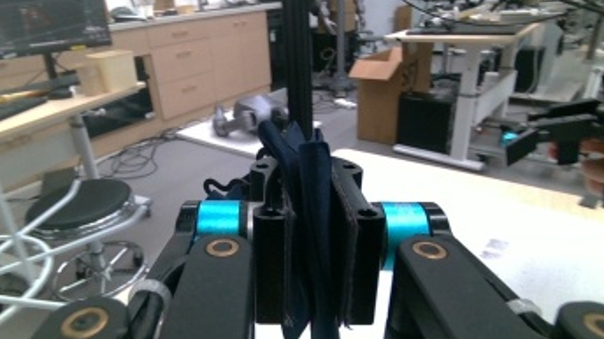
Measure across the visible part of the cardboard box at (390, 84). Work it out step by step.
Real size ≈ 59.9 cm
Edges: (390, 50), (390, 143)
Size in pixels = 143 − 50 = 93 px
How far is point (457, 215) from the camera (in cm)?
57.4
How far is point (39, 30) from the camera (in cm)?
160.6
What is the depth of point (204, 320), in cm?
5.3
